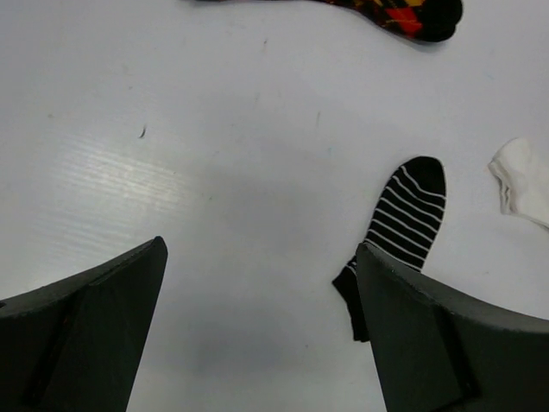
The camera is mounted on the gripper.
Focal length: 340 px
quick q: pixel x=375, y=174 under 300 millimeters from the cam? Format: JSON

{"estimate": false}

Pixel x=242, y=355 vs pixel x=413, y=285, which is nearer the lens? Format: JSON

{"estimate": "pixel x=413, y=285"}

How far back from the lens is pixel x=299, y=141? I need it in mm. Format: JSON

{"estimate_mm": 329}

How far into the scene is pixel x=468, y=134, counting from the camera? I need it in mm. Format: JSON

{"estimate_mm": 398}

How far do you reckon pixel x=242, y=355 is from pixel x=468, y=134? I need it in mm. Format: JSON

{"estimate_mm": 351}

